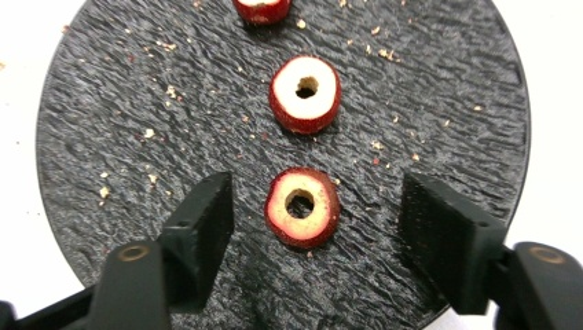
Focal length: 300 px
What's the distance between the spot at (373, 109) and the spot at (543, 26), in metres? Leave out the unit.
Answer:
0.096
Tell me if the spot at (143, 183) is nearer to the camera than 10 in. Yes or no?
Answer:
Yes
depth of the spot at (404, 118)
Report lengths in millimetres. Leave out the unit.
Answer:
131
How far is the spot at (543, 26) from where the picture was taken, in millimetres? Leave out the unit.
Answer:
144
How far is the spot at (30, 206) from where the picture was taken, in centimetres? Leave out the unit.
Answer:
15.3
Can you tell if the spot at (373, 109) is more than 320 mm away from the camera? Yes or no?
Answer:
No
